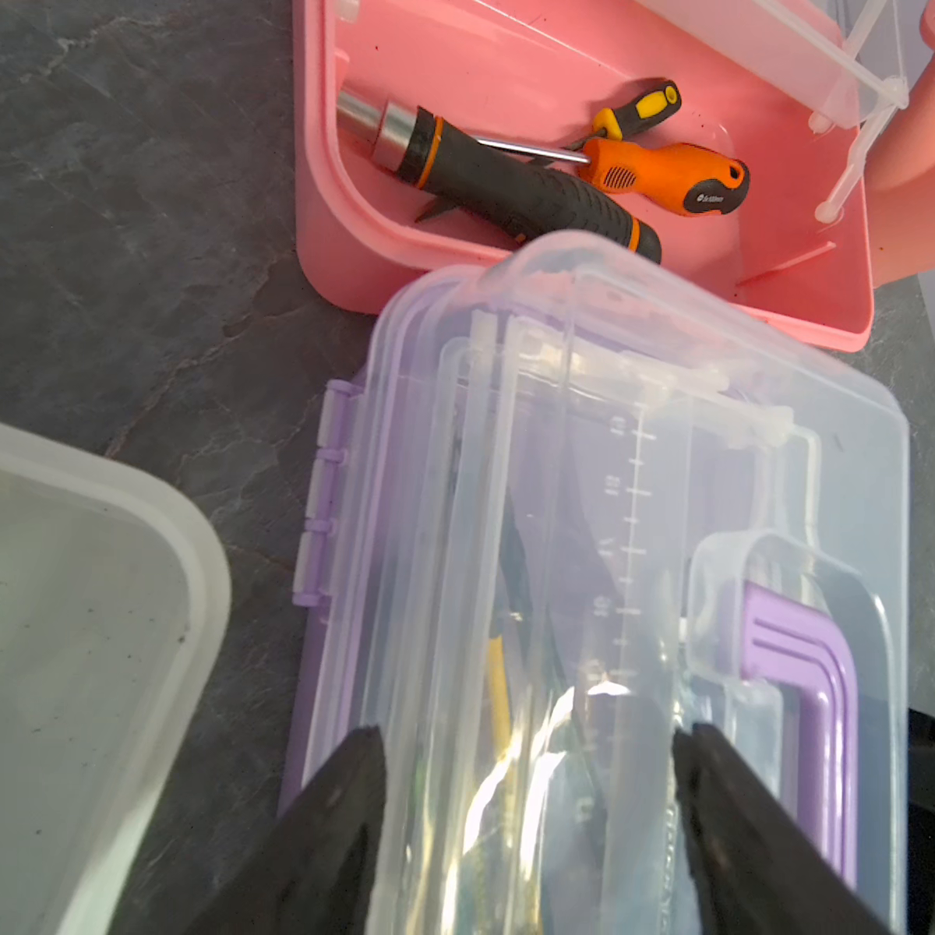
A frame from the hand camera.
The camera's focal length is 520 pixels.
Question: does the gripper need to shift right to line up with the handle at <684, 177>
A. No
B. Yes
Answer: B.

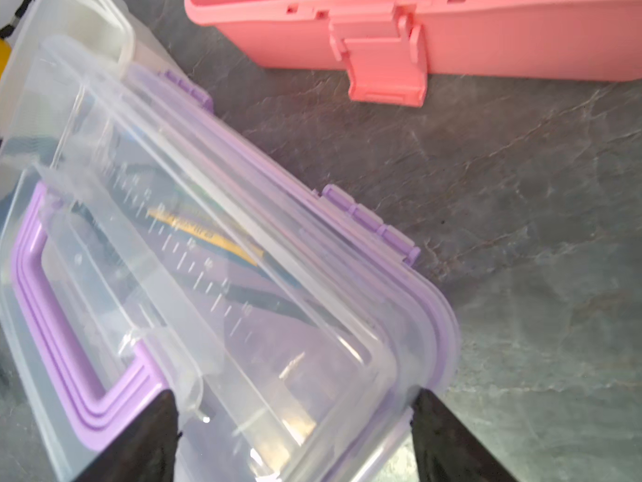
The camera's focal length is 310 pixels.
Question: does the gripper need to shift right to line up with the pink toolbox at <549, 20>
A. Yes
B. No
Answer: A.

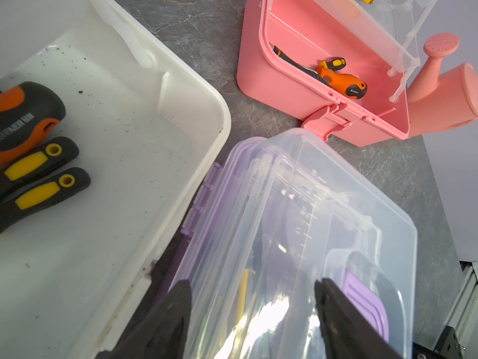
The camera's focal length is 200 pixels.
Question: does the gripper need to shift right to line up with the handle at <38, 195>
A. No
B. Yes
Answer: A.

